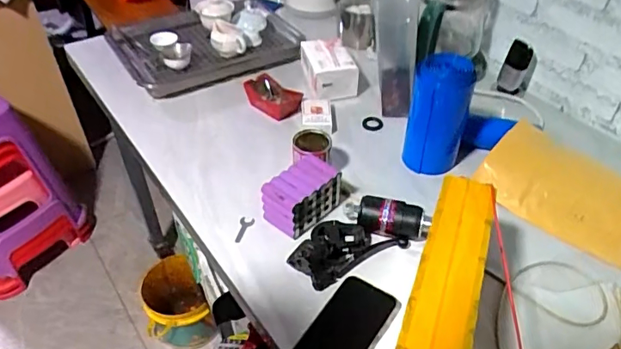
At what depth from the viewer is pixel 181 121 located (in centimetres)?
101.9

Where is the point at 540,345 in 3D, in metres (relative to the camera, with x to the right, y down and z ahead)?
(0.289, 0.216, 0.615)

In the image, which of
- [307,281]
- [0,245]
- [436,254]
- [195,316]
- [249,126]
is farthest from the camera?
[0,245]

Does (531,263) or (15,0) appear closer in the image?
(531,263)

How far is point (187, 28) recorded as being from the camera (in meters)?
1.180

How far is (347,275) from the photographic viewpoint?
0.693m

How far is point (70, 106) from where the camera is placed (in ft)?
6.100

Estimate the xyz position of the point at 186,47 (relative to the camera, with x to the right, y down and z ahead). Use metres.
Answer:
(-0.275, -0.280, 1.132)

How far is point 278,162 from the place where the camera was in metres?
0.921

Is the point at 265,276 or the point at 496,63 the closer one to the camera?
the point at 265,276

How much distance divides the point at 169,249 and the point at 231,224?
2.882 ft

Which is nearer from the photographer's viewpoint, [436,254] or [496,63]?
[436,254]

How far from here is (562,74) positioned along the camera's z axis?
0.964 m

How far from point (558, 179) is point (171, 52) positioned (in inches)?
30.90

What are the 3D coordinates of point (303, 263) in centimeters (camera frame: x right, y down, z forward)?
(-1.0, 12.1, 67.9)

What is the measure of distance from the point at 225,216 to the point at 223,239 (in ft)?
0.221

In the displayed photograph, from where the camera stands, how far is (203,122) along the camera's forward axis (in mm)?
1035

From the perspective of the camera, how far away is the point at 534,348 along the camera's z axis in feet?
2.009

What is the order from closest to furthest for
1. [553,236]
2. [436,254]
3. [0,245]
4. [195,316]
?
[436,254]
[553,236]
[195,316]
[0,245]

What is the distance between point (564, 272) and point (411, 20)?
1.517 ft

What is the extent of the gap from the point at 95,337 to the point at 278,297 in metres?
1.050

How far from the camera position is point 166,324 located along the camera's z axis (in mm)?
1325

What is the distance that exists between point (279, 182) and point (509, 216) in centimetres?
36.1
